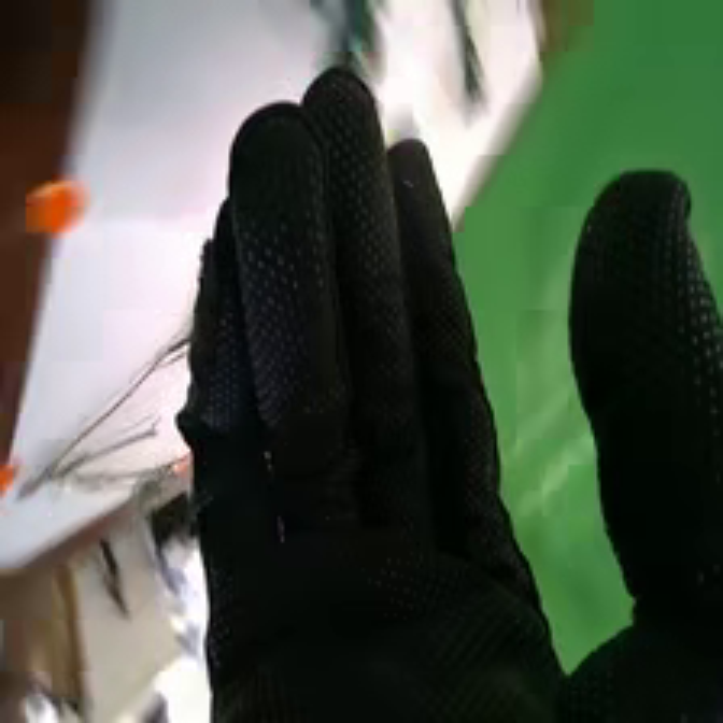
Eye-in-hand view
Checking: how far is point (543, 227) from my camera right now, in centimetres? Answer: Roughly 124.4cm.
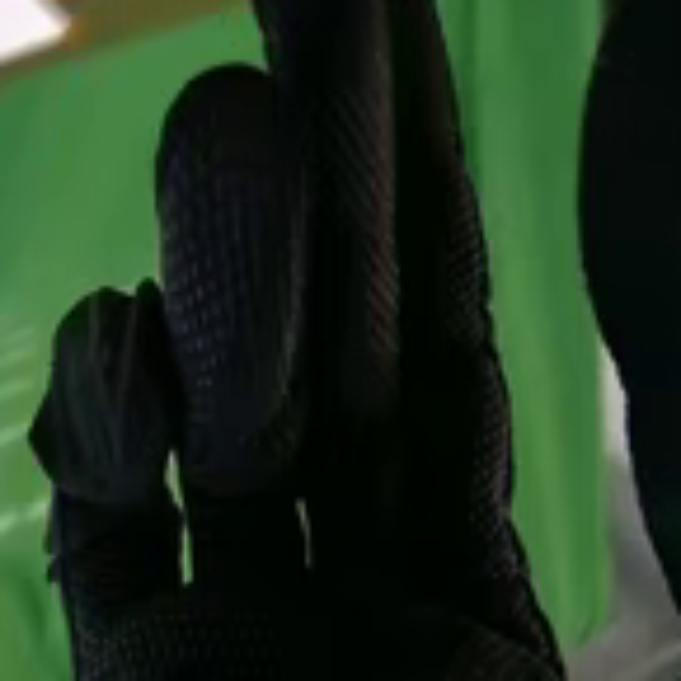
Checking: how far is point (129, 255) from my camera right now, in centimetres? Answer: Roughly 119.3cm.
